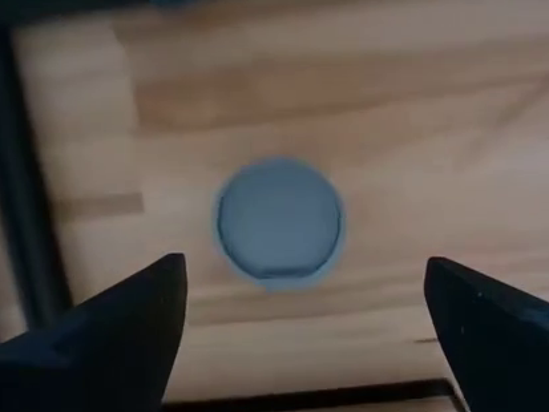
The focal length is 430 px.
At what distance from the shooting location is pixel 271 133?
0.217 metres

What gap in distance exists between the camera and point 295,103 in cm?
21.3

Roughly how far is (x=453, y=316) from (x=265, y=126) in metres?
0.146

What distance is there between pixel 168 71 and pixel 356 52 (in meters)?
0.093

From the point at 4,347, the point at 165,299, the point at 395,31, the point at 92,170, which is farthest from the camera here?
the point at 92,170

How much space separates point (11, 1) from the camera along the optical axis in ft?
0.672

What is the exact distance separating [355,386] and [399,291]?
6.0 cm

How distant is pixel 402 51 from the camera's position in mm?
206

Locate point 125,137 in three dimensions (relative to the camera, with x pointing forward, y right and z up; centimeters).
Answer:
(22.2, -7.7, 3.5)

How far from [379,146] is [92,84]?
0.148m

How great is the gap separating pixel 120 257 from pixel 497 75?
0.214 m

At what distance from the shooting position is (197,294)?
0.236 metres

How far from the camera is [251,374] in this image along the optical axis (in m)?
0.244

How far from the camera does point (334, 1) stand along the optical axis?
20.3cm

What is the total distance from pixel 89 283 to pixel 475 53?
0.233 metres

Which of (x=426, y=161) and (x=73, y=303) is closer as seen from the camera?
(x=426, y=161)

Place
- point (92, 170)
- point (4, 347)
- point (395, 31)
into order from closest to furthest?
point (4, 347) → point (395, 31) → point (92, 170)

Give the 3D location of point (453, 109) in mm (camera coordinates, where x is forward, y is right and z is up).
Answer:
(209, 88, 47)

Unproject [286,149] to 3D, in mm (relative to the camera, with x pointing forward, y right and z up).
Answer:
(218, 6, 29)

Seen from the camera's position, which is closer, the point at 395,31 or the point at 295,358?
the point at 395,31

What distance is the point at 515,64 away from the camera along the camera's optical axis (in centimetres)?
20.3

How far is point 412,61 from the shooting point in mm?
206
